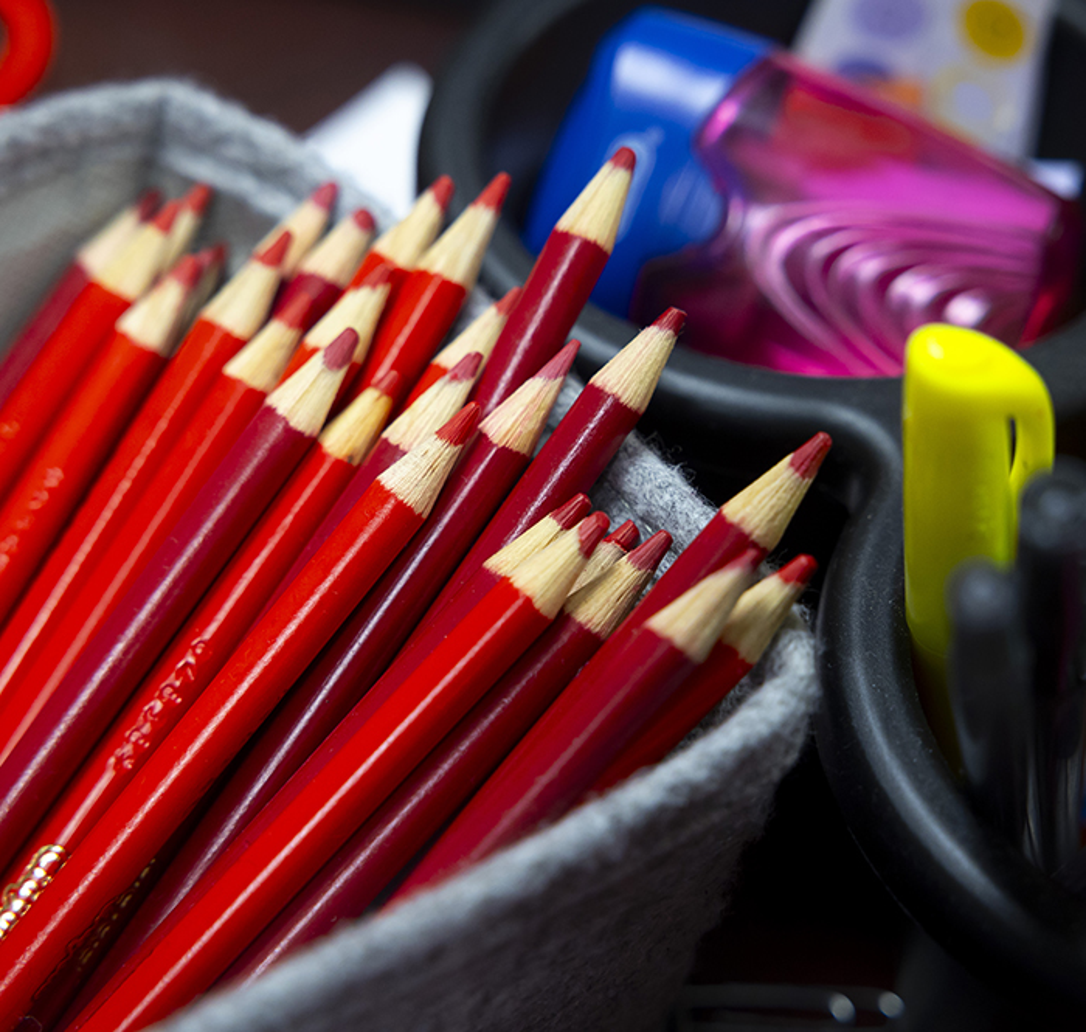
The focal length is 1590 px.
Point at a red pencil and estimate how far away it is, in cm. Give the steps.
Position in the image: (368, 633)
Edges: (135, 941), (573, 345)
Apparent span = sqrt((573 - 135)^2 + (941 - 345)^2) = 740 px
Physical span ≈ 9.8 cm
Distance = focal length * physical span / apparent span = 1590 * 9.8 / 740 = 21.1 cm
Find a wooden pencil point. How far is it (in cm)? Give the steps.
Position in the image: (705, 607)
Edges: (670, 641), (759, 551)
Apparent span = sqrt((759 - 670)^2 + (641 - 551)^2) = 127 px
Physical span ≈ 1.5 cm
Distance = focal length * physical span / apparent span = 1590 * 1.5 / 127 = 18.8 cm
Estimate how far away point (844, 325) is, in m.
0.280
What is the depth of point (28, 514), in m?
0.235
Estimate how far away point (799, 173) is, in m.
0.287
